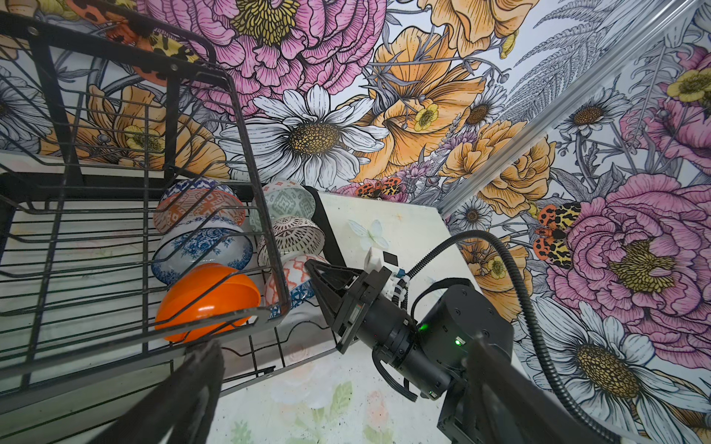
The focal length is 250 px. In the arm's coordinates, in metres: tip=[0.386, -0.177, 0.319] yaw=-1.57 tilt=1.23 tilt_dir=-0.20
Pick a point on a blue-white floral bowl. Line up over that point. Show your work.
Blue-white floral bowl: at (233, 250)
Spot straight below the gripper: (225, 418)
Offset right in the picture ≈ -0.051 m, ignoring height (the point only appears right of the landing spot because of the viewpoint)
Offset up in the picture ≈ 0.187 m
Picture right, in the arm's axes = (cos(yaw), sin(yaw)) = (cos(-1.57), sin(-1.57)) = (0.001, -1.000)
Picture up, in the arm's axes = (-sin(yaw), cos(yaw)) = (1.000, 0.001)
Move = offset right × picture right + offset up × picture up = -0.051 × (0.001, -1.000) + 0.187 × (1.000, 0.001) = (0.187, 0.051) m
Target = tip + move = (0.386, -0.177) + (0.187, 0.051) = (0.573, -0.126) m
Length of the move = √(0.187² + 0.051²) = 0.194 m
Already lined up (within 0.02 m)? 0.194 ≥ 0.02, so no
